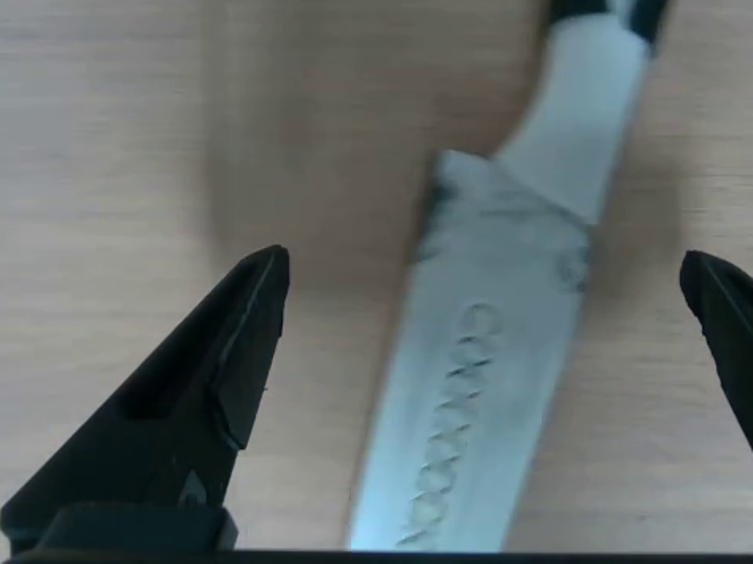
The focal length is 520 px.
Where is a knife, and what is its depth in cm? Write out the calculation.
Position in the image: (493, 301)
Edge pixels: (419, 245), (584, 291)
Size in pixels = √((584 - 419)² + (291 - 245)²) = 171 px
Actual size ≈ 4.1 cm
Depth = focal length · actual size / size in pixels = 520 · 4.1 / 171 = 12.5 cm
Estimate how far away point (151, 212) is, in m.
0.125
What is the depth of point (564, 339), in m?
0.125
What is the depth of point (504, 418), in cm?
12.6
